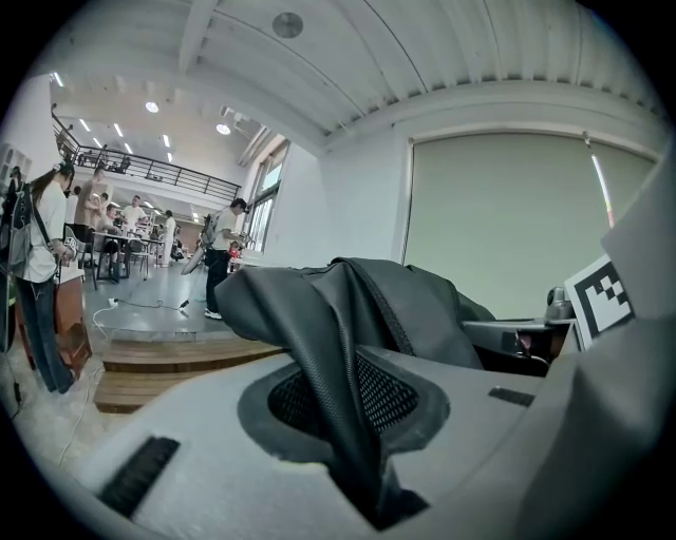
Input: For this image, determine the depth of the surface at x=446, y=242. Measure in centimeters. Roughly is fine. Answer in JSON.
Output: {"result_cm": 109}
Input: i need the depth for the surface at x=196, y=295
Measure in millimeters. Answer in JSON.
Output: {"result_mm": 1965}
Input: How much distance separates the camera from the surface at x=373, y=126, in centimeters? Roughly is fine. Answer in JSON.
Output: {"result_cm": 132}
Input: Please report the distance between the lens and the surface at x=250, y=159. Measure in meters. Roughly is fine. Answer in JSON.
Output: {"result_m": 4.92}
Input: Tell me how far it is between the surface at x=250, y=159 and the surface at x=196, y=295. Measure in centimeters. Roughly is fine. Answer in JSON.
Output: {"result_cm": 557}
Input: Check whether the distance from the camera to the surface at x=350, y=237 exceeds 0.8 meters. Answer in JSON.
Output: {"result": true}
